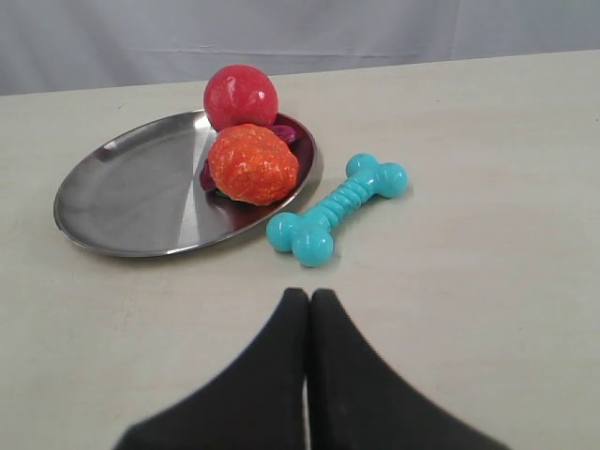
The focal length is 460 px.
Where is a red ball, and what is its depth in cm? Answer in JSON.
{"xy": [240, 94], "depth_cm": 48.5}
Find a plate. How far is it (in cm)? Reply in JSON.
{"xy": [134, 202], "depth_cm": 46.1}
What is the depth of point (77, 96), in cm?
72.2
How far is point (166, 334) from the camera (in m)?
0.326
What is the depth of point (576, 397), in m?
0.254
